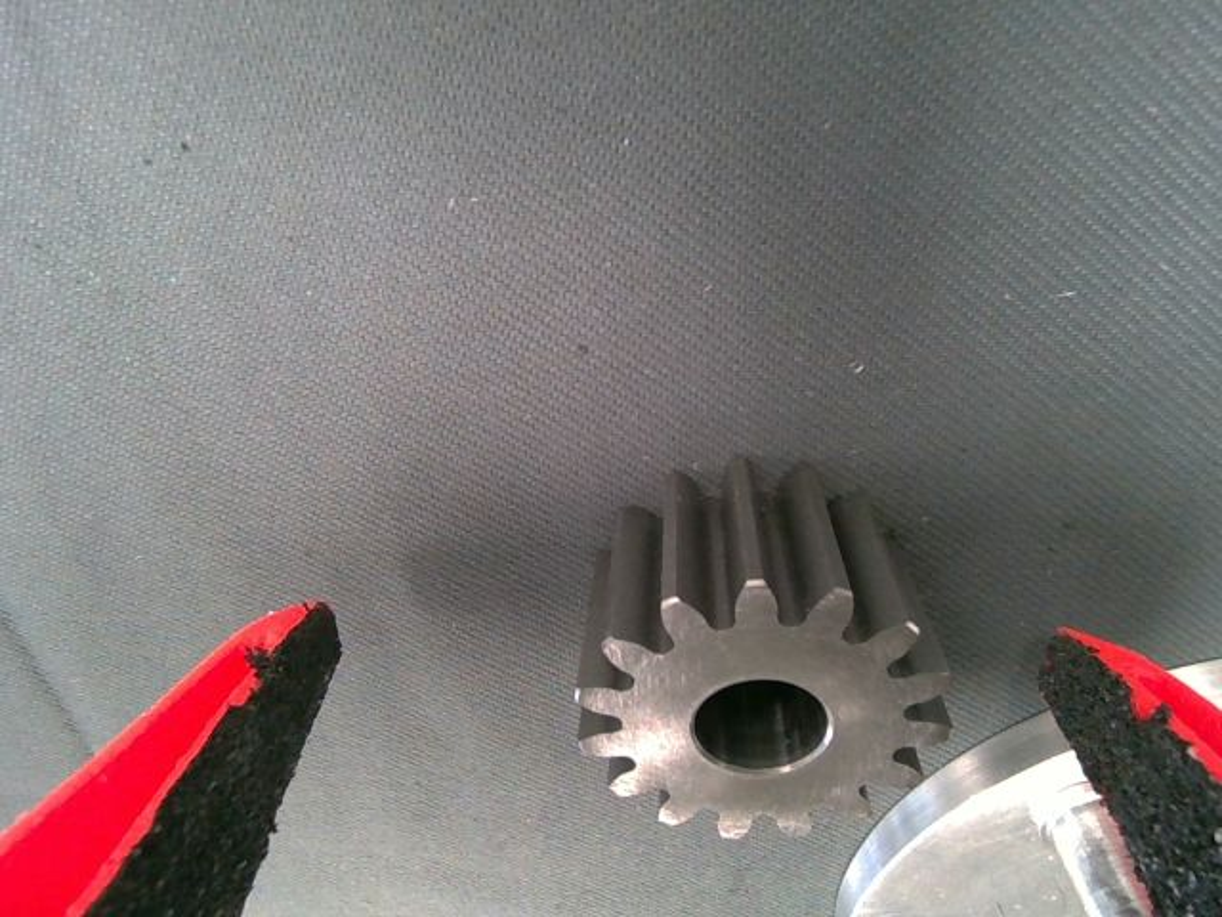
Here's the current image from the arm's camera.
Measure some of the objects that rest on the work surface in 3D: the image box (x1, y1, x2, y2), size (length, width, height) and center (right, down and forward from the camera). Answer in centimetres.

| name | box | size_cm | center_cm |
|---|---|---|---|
| metal gear | [577, 458, 949, 839] | [3.9, 3.7, 2.5] | [1.7, 2.2, 9.1] |

